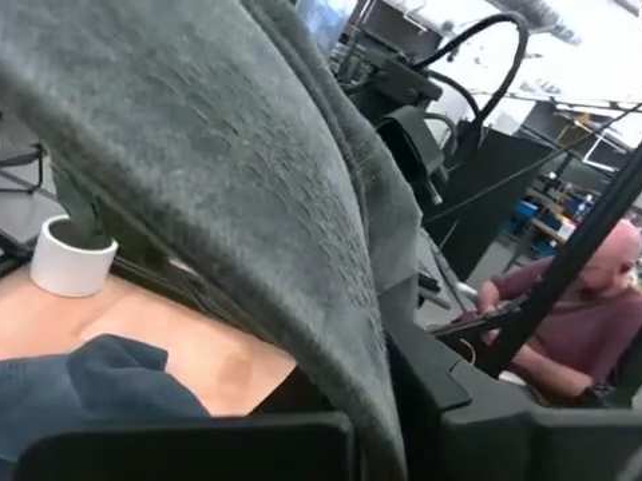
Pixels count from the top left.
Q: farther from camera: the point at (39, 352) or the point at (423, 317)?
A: the point at (423, 317)
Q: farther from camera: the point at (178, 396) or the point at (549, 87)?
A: the point at (549, 87)
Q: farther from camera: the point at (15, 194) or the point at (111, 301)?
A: the point at (15, 194)
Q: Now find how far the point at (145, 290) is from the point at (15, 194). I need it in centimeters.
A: about 217 cm
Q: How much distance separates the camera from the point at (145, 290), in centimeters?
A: about 67 cm
